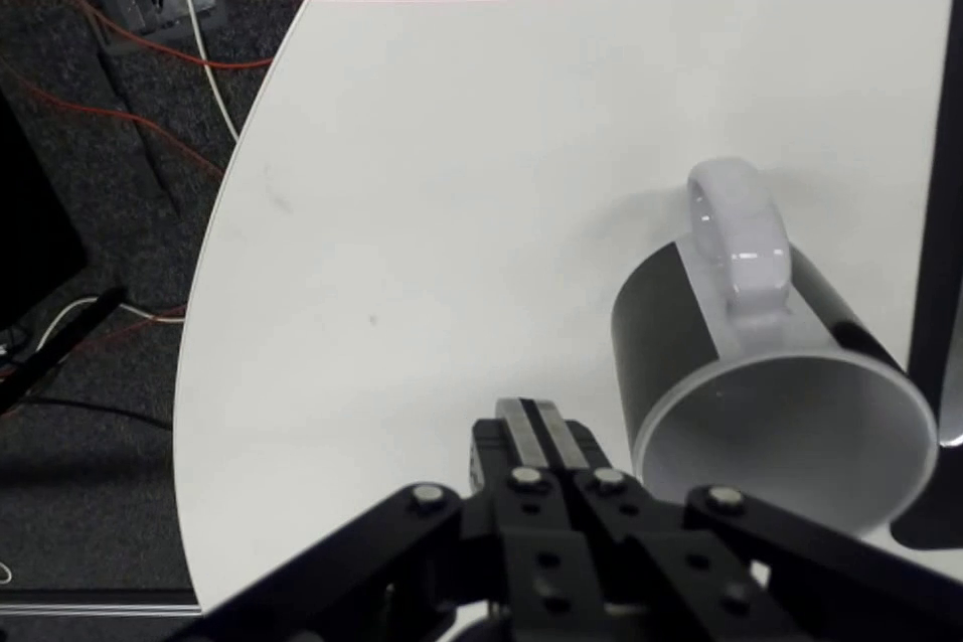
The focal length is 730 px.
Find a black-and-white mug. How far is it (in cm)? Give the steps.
Pixel: (811, 436)
Edge pixels: (633, 461), (846, 304)
Apparent size = sqrt((846 - 633)^2 + (461 - 304)^2) = 265 px
Actual size: about 8.3 cm
Depth = focal length * actual size / apparent size = 730 * 8.3 / 265 = 22.9 cm
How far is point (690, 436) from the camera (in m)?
0.248
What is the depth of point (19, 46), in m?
1.080
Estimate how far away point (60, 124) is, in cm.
113.1
